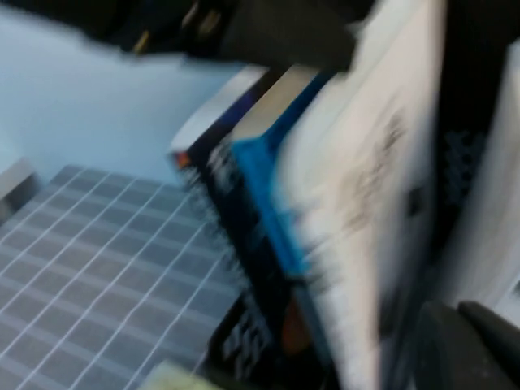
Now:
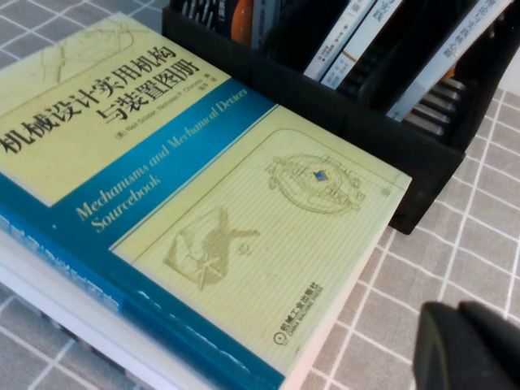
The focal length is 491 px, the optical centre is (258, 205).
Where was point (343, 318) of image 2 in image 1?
out of view
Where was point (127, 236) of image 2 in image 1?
out of view
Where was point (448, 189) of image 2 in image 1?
out of view
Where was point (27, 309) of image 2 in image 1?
out of view
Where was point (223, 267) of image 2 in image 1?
out of view
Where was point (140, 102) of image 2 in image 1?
out of view
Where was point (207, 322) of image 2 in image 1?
out of view
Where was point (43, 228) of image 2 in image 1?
out of view
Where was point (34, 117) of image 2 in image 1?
out of view
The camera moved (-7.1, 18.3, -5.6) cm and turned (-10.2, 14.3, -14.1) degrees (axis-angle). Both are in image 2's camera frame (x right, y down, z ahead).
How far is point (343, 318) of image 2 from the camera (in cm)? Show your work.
In image 1: out of view, so can't triangulate
Depth by eye ~ 34.1 cm
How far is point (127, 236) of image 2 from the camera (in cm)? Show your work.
In image 1: out of view, so can't triangulate
Depth by eye ~ 27.2 cm
